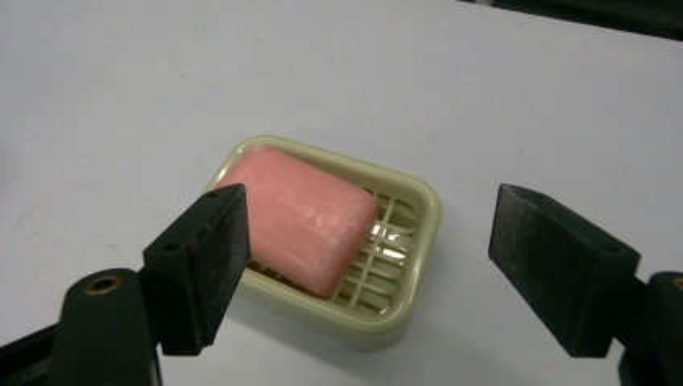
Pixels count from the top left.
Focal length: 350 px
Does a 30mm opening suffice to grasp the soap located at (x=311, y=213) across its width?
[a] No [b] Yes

[a]

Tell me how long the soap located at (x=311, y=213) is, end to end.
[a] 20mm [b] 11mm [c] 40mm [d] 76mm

[d]

